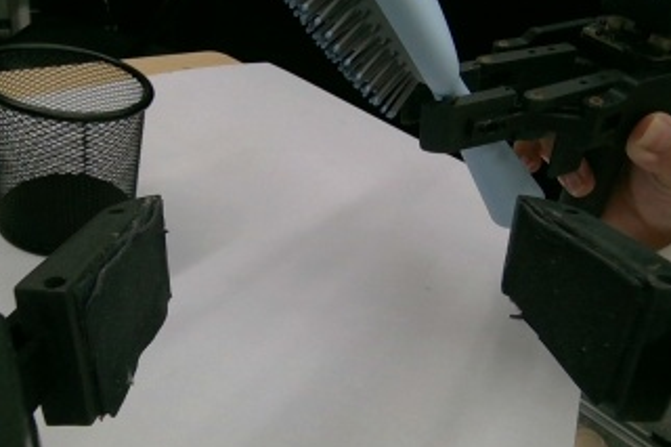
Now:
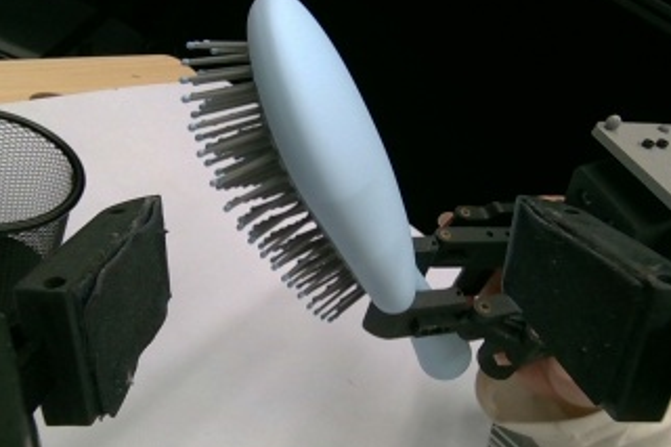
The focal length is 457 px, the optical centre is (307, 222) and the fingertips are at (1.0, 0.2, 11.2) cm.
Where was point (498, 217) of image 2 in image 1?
[536, 39]
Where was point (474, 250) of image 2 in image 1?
[519, 75]
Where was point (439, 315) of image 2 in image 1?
[491, 110]
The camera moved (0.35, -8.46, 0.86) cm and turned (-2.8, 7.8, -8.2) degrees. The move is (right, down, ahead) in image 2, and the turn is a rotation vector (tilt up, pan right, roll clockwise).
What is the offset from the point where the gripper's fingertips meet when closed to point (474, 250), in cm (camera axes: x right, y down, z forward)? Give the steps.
In image 1: (519, 75)
Lens distortion: small
Corrected for the turn = (519, 75) rotated by (2.8, -7.8, 8.2) degrees = (469, 85)
Disparity in y = 85 − 250 = -165 px
Pixels from centre = 85 − 222 = -137 px
Depth = (focal length × move down − pixels from centre × move ahead) ÷ disparity = (457 × (-8.46) − (-137) × 0.86) ÷ (-165) = (-3866.22 − (-117.82)) ÷ (-165) = -3748.4 ÷ (-165) = 22.7 cm
Right of the camera = (x − centre x) × depth ÷ focal length = (474 − 307) × 22.7 ÷ 457 = 8.3 cm
Down from the camera = (y − centre y) × depth ÷ focal length = (250 − 222) × 22.7 ÷ 457 = 1.4 cm
Offset = (right, down, depth) − fingertips = (8.3, 1.4, 22.7) − (1.0, 0.2, 11.2) = (7.3, 1.2, 11.5) cm
Between the fingers? no
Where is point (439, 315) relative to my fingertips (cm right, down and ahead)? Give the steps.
In image 1: (491, 110)
Lens distortion: small
Corrected for the turn = (491, 110) rotated by (2.8, -7.8, 8.2) degrees = (439, 114)
Disparity in y = 114 − 315 = -201 px
Pixels from centre = 114 − 222 = -108 px
Depth = (focal length × move down − pixels from centre × move ahead) ÷ disparity = (457 × (-8.46) − (-108) × 0.86) ÷ (-201) = (-3866.22 − (-92.88)) ÷ (-201) = -3773.34 ÷ (-201) = 18.8 cm
Right of the camera = (x − centre x) × depth ÷ focal length = (439 − 307) × 18.8 ÷ 457 = 5.4 cm
Down from the camera = (y − centre y) × depth ÷ focal length = (315 − 222) × 18.8 ÷ 457 = 3.8 cm
Offset = (right, down, depth) − fingertips = (5.4, 3.8, 18.8) − (1.0, 0.2, 11.2) = (4.4, 3.6, 7.6) cm
Between the fingers? no
